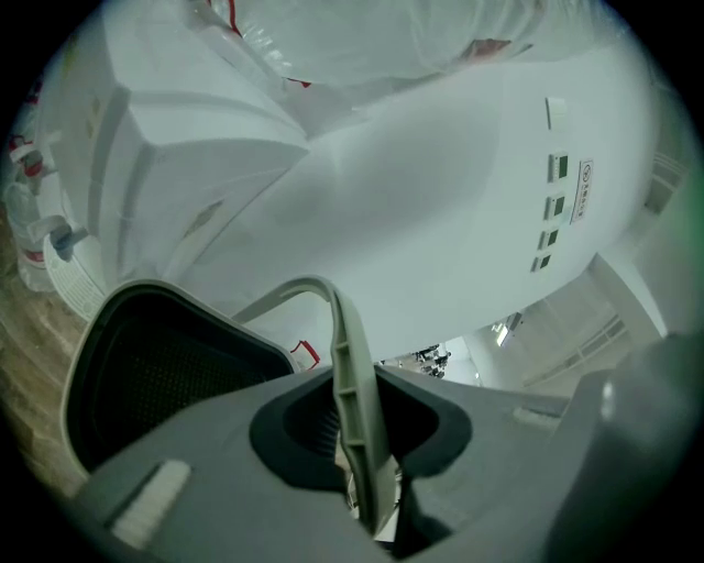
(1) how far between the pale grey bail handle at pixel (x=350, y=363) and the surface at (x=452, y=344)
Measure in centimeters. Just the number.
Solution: 632.5
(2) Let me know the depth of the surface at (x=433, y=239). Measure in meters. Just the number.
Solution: 0.386
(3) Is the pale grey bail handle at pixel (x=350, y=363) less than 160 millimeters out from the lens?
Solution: Yep
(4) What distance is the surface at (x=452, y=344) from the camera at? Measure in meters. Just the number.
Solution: 5.023
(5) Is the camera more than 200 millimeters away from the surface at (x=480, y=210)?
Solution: Yep
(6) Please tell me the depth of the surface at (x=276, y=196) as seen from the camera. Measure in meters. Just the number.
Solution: 0.295
